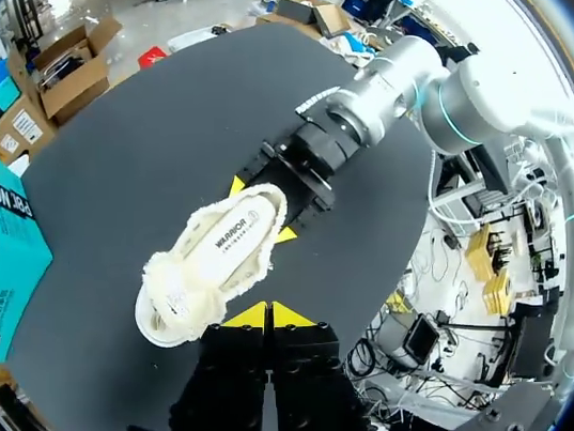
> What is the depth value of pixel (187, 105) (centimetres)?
35.3 centimetres.
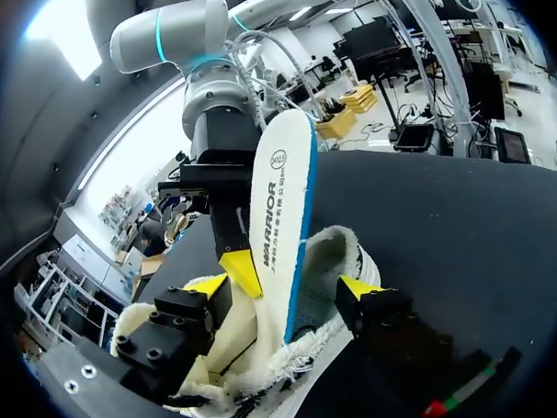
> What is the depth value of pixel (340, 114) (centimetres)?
201.4 centimetres.
